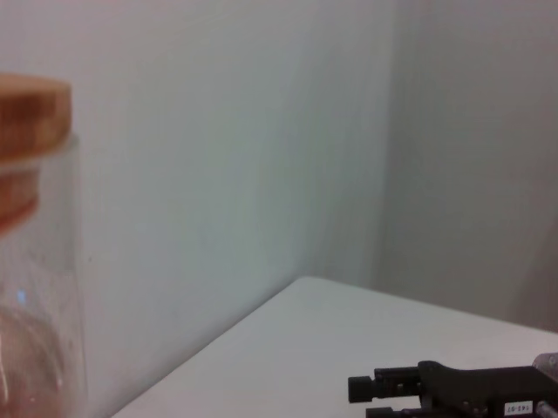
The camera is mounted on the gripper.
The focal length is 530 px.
Input: Say whether the spot at pixel (x=62, y=278) sits closer to the lens than the spot at pixel (x=354, y=21) does. Format: JSON
Output: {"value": true}
Input: Which is closer to the camera if you compare the spot at pixel (x=416, y=30) and the spot at pixel (x=201, y=57)? Format: JSON
Output: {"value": "spot at pixel (x=201, y=57)"}
Input: I want to know how far the spot at pixel (x=366, y=361) is from the camera. Report lengths in cm. Format: JSON
Output: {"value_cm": 64.1}
Input: Could you estimate how far the spot at pixel (x=463, y=169) is from the camera in cm? Format: JSON
Output: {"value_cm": 104.3}
Input: please estimate depth for the spot at pixel (x=386, y=260)
Report lengths in cm. Format: JSON
Output: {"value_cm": 115.8}
